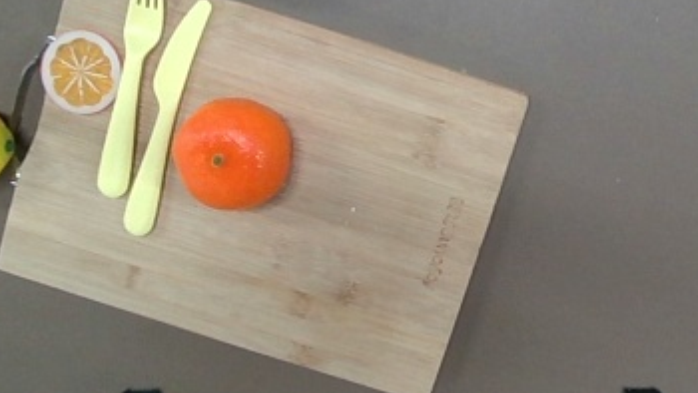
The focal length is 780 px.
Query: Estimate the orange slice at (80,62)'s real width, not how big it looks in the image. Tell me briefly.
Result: 5.7cm, roughly.
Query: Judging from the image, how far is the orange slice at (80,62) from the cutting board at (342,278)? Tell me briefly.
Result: That's roughly 24.0cm.
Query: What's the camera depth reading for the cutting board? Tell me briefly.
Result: Maybe 56.1cm.
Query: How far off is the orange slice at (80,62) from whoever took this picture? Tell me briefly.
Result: Approximately 54.2cm.
